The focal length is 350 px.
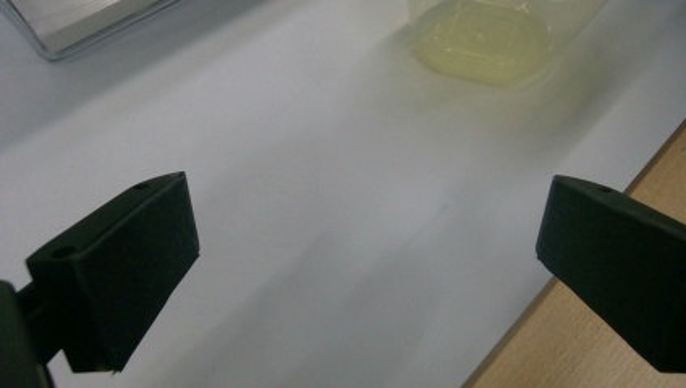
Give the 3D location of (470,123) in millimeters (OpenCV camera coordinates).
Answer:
(59, -33, 163)

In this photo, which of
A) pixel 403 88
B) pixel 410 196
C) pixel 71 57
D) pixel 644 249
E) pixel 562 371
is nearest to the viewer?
pixel 644 249

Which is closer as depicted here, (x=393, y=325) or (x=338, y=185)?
(x=393, y=325)

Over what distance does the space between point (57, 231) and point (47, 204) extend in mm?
16

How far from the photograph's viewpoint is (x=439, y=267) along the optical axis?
0.430 ft

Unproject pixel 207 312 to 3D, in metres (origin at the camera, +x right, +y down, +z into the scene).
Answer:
(-0.049, 0.043, 0.126)

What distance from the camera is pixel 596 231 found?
0.074 metres

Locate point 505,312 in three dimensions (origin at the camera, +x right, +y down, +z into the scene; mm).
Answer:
(57, 42, 123)

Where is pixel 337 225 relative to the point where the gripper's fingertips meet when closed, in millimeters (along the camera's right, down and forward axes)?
(-12, 11, 29)

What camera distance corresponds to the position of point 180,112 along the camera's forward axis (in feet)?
0.569

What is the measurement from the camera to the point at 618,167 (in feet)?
0.490

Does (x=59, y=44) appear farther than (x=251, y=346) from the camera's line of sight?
Yes

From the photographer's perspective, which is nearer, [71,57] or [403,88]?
[403,88]

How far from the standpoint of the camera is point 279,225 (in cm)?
14.2

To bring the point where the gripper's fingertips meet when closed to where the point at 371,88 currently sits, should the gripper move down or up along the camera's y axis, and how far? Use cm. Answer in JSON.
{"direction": "up", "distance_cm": 5.5}

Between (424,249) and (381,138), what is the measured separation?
0.056m

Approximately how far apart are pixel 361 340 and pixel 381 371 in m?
0.011

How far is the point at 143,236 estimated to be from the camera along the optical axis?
0.211ft

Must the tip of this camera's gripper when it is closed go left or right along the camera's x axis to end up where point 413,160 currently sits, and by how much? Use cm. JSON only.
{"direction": "right", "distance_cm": 2.1}

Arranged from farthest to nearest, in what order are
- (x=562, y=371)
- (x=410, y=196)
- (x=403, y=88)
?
(x=403, y=88)
(x=410, y=196)
(x=562, y=371)

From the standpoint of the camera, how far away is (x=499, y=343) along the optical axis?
4.66 inches

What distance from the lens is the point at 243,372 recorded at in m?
0.116

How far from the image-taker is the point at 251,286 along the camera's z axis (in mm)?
130

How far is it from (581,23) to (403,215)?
15.8 centimetres

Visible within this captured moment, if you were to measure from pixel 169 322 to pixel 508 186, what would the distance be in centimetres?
14.2

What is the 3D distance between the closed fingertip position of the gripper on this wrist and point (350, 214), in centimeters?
3.3

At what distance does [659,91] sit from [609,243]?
15.0cm
